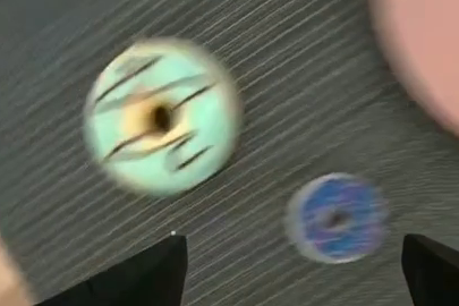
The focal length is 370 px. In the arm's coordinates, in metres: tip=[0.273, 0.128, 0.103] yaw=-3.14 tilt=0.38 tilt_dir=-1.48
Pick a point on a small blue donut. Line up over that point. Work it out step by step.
Small blue donut: at (336, 218)
Going straight down, the gripper lands at: (289, 226)
Gap right in the picture ~ 0.025 m
Gap up in the picture ~ 0.006 m
Picture right, in the arm's axes = (cos(yaw), sin(yaw)) = (cos(-3.14), sin(-3.14)) = (-1.000, -0.002)
Picture up, in the arm's axes = (-sin(yaw), cos(yaw)) = (0.002, -1.000)
Move = gap right * picture right + gap up * picture up = 0.025 * (-1.000, -0.002) + 0.006 * (0.002, -1.000) = (-0.025, -0.006) m
Target = tip + move = (0.273, 0.128) + (-0.025, -0.006) = (0.248, 0.122) m
Length of the move = sqrt((-0.025)**2 + (-0.006)**2) = 0.026 m
Lined up already (within 0.02 m)? 0.026 >= 0.02, so no
